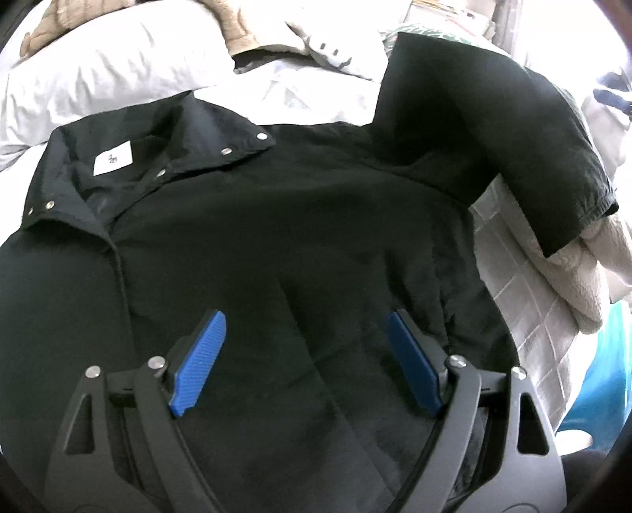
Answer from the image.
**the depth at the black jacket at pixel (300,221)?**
It's roughly 226 millimeters from the lens.

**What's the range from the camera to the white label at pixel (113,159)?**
Around 242 millimeters.

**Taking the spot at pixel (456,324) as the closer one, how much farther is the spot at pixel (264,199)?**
65 millimeters more distance.

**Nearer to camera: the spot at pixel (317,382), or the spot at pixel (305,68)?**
The spot at pixel (317,382) is nearer.

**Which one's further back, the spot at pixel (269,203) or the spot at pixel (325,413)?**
The more distant is the spot at pixel (269,203).

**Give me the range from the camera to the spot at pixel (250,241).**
It's 210 millimeters away.

